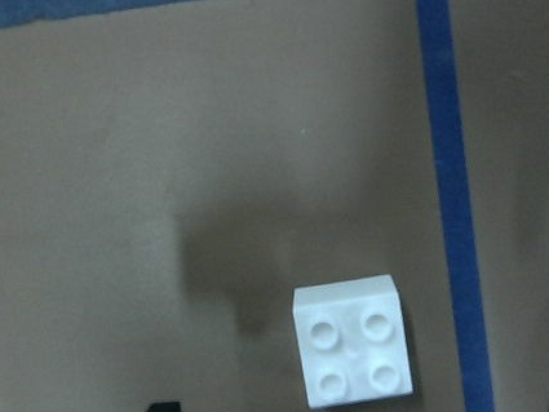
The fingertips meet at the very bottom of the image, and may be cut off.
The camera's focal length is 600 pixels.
[request] What do the fingertips have to move, sideways, up/down and forward/back, to reach the white block? Use a full sentence.
[reply] The move is 0.2 in to the left, 0.7 in up and 0.6 in forward.
